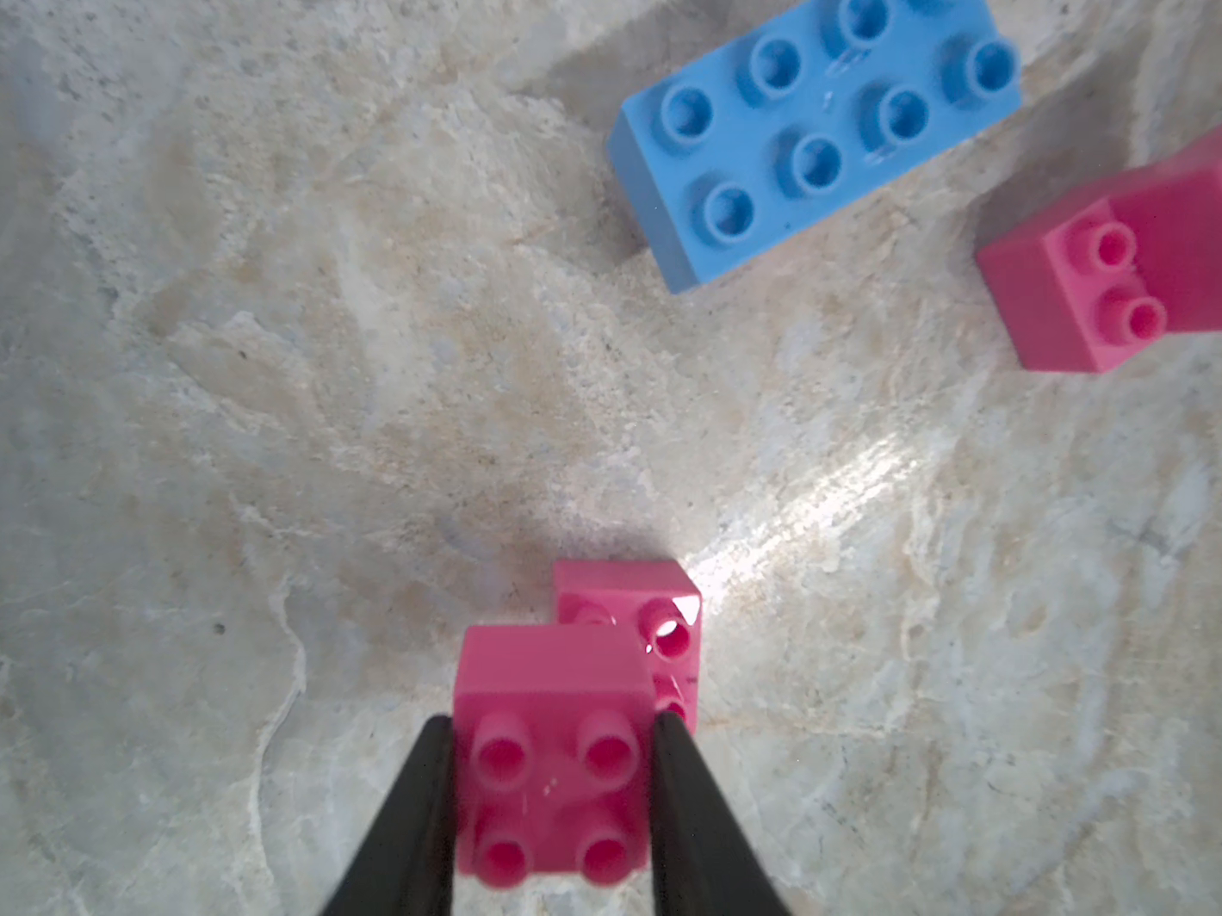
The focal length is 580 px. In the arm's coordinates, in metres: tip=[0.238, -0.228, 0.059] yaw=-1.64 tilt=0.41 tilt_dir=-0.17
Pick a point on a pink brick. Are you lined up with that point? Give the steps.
Pink brick: pixel (556, 698)
Spot straight below the gripper: (553, 736)
Gap right in the picture: about 0.000 m
Gap up in the picture: about 0.010 m
Picture right, in the arm's axes = (cos(yaw), sin(yaw)) = (cos(-1.64), sin(-1.64)) = (-0.069, -0.998)
Picture up, in the arm's axes = (-sin(yaw), cos(yaw)) = (0.998, -0.069)
Move = gap right * picture right + gap up * picture up = 0.000 * (-0.069, -0.998) + 0.010 * (0.998, -0.069) = (0.010, -0.001) m
Goal = tip + move = (0.238, -0.228) + (0.010, -0.001) = (0.248, -0.229) m
Length of the move = sqrt(0.010^2 + (-0.001)^2) = 0.010 m
Lined up (within 0.02 m)? 0.010 < 0.02, so yes
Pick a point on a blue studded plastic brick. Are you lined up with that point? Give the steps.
Blue studded plastic brick: pixel (877, 74)
Spot straight below the gripper: (553, 736)
Gap right in the picture: about 0.055 m
Gap up in the picture: about 0.103 m
Picture right, in the arm's axes = (cos(yaw), sin(yaw)) = (cos(-1.64), sin(-1.64)) = (-0.069, -0.998)
Picture up, in the arm's axes = (-sin(yaw), cos(yaw)) = (0.998, -0.069)
Move = gap right * picture right + gap up * picture up = 0.055 * (-0.069, -0.998) + 0.103 * (0.998, -0.069) = (0.099, -0.062) m
Goal = tip + move = (0.238, -0.228) + (0.099, -0.062) = (0.337, -0.290) m
Length of the move = sqrt(0.099^2 + (-0.062)^2) = 0.117 m
Lined up (within 0.02 m)? 0.117 >= 0.02, so no
